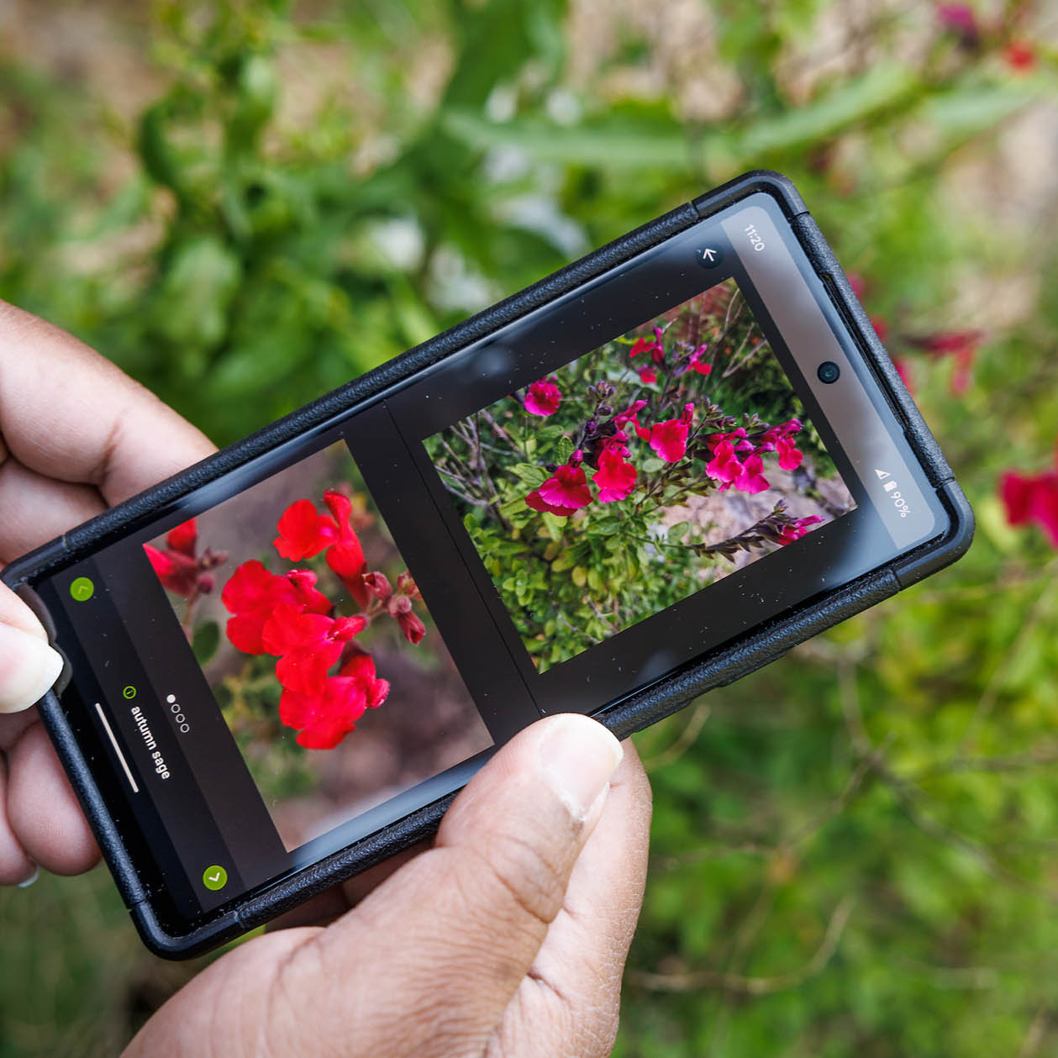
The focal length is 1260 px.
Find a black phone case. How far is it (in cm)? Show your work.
Position in the image: (615, 713)
Edges: (83, 802), (881, 350)
Size in the image = √((881 - 83)² + (802 - 350)²) = 917 px
Physical size ≈ 15.7 cm
Distance from the camera = focal length · physical size / size in the image = 1260 · 15.7 / 917 = 21.6 cm
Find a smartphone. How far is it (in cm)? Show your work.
Position in the image: (486, 560)
Edges: (75, 786), (874, 342)
Size in the image = √((874 - 75)² + (786 - 342)²) = 914 px
Physical size ≈ 15.9 cm
Distance from the camera = focal length · physical size / size in the image = 1260 · 15.9 / 914 = 21.9 cm
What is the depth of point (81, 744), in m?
0.224
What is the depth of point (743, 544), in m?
0.214
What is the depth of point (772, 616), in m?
0.214
